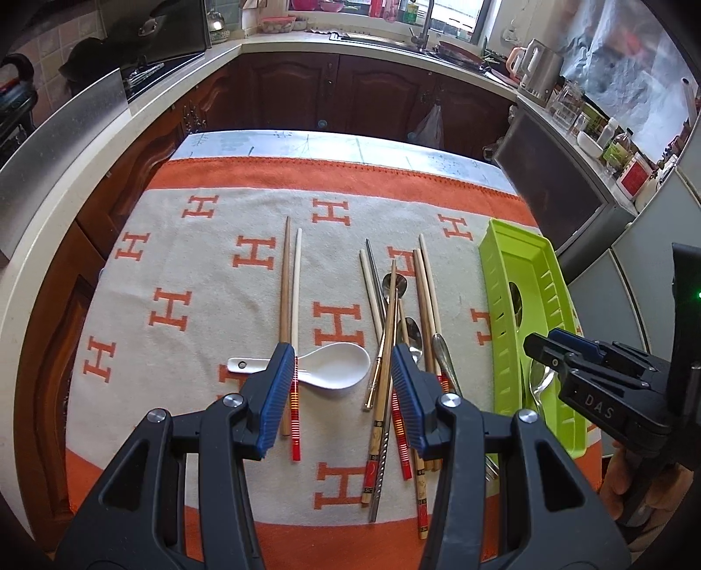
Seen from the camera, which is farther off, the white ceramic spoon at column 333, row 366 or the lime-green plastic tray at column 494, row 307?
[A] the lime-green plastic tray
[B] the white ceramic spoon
A

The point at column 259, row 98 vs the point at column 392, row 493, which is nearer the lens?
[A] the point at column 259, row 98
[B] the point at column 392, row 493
B

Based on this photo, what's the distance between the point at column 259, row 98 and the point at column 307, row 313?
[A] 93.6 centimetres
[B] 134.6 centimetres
A

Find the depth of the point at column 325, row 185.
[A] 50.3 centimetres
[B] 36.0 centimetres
B

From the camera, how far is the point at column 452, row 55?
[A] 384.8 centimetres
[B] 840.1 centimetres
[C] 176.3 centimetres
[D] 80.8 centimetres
D

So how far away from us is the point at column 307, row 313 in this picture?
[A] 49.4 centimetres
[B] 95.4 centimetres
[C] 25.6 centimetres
C

